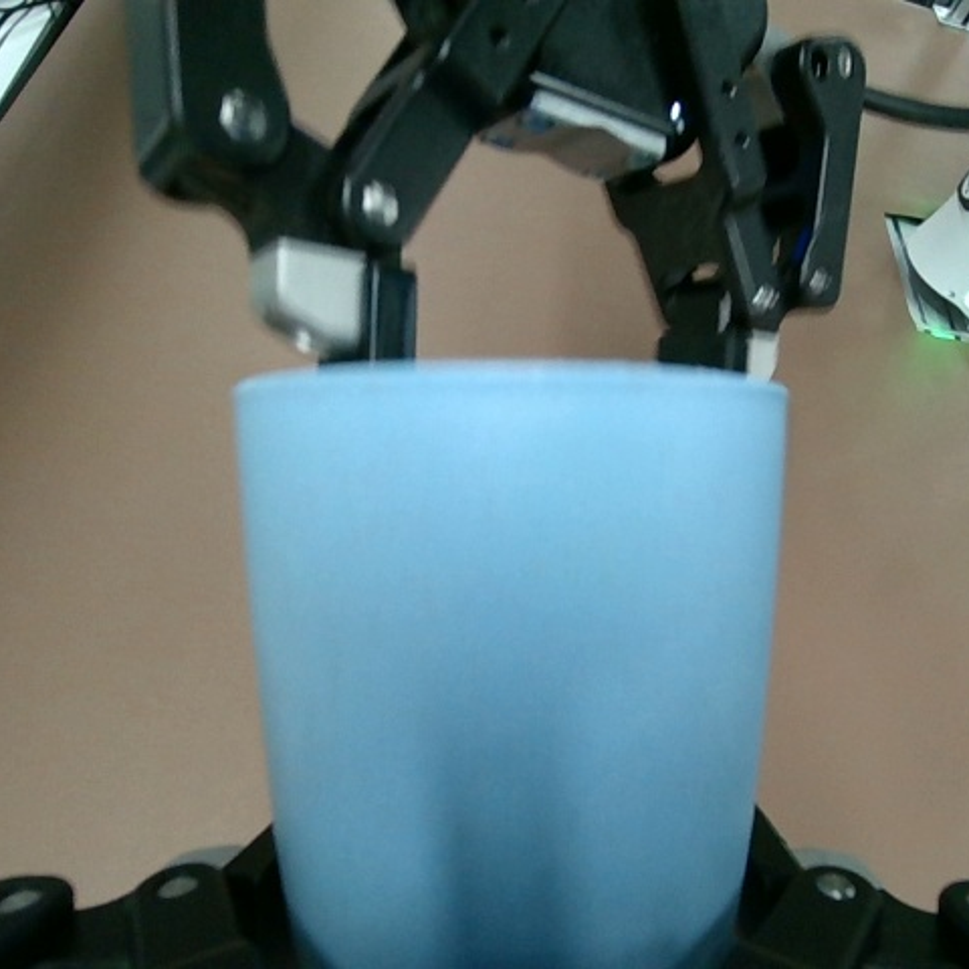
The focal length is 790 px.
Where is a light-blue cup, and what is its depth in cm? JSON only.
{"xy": [511, 560], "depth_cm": 8.1}
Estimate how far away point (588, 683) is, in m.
0.09
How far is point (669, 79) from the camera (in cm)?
16.3
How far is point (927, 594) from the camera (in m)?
0.68
